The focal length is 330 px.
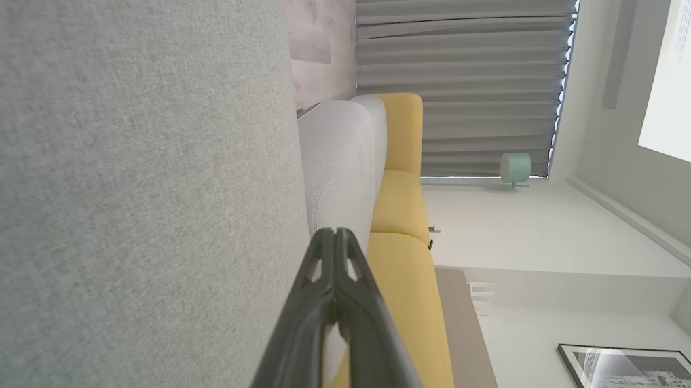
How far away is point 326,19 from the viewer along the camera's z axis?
6.744 ft

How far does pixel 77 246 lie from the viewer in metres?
0.11

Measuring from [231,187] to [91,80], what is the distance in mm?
103

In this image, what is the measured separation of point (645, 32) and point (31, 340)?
3703mm

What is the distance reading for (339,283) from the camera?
3.02 inches

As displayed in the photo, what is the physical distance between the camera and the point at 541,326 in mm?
1862

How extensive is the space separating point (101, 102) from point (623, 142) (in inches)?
141.51

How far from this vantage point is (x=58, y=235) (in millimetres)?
103

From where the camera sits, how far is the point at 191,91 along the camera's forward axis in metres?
0.17

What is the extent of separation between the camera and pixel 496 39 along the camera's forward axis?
3210mm

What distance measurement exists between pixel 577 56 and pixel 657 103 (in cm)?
90.6

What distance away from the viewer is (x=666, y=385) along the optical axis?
4.729ft

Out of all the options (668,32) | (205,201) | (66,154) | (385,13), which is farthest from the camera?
(385,13)

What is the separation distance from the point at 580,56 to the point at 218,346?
12.778ft

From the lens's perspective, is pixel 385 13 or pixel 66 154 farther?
pixel 385 13

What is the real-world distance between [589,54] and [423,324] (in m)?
3.27

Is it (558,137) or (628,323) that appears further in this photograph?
(558,137)

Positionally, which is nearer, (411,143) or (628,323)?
(628,323)

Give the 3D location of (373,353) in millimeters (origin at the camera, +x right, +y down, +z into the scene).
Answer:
(5, 30, 62)

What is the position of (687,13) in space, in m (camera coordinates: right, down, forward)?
(2.290, -1.213, 2.219)

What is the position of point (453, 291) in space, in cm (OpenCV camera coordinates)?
(56.5, 51.4, 174.4)

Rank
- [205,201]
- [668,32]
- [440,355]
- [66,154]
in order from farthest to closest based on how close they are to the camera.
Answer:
[668,32]
[440,355]
[205,201]
[66,154]

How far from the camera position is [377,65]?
343.9 centimetres
